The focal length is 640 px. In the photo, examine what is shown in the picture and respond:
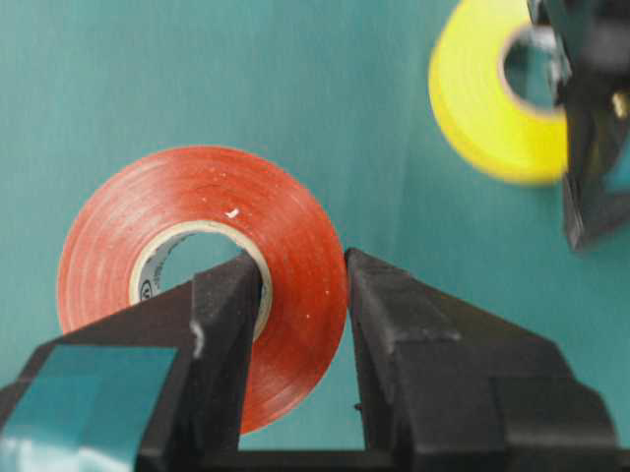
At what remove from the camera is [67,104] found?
0.752ft

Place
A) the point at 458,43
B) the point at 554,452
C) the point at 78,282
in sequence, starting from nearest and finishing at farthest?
the point at 554,452 → the point at 78,282 → the point at 458,43

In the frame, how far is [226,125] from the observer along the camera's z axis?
0.23 metres

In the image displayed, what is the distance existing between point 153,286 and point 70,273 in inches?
0.83

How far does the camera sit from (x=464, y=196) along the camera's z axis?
0.23m

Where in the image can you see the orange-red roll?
(197, 266)

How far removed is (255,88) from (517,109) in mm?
91

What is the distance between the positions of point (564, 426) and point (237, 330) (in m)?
0.07

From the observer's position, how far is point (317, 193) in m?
0.23

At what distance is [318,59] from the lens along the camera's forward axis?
232 millimetres

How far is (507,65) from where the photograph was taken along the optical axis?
23.2 centimetres

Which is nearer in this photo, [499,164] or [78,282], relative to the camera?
[78,282]

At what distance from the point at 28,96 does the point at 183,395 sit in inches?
7.29

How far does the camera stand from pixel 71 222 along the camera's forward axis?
226mm

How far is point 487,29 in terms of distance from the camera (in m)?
0.21

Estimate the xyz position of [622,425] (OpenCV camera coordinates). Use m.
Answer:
(0.110, 0.064, 0.225)

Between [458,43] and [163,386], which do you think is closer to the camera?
[163,386]

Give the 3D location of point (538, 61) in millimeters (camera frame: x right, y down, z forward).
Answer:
(83, -67, 232)
